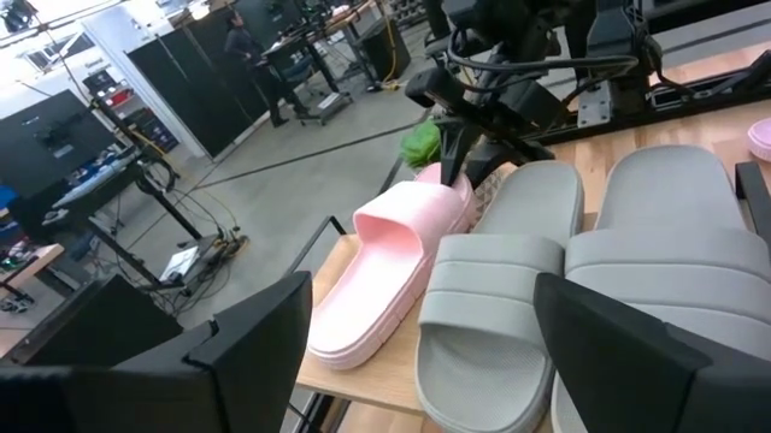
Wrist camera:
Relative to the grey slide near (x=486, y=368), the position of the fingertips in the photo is higher.
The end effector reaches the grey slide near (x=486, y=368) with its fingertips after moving 5.9 centimetres right, 13.9 centimetres down and 12.8 centimetres forward.
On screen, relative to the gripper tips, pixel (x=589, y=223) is higher.
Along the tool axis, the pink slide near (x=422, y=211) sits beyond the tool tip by 28.4 centimetres.
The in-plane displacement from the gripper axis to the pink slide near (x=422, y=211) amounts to 2.3 centimetres right and 7.3 centimetres down.
